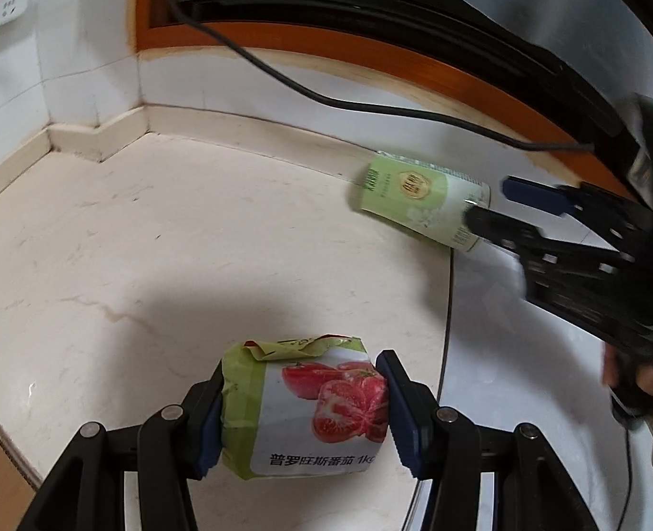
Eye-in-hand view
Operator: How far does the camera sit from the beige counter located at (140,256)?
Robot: The depth is 7.3 inches.
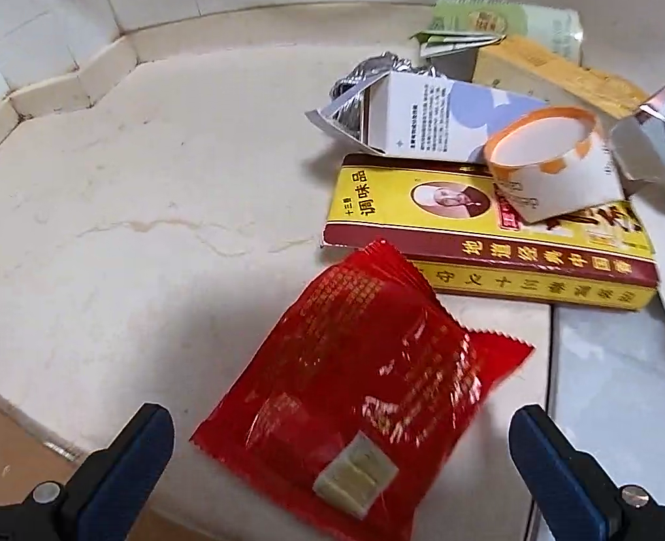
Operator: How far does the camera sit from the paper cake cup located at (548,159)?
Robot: The depth is 4.8 inches.
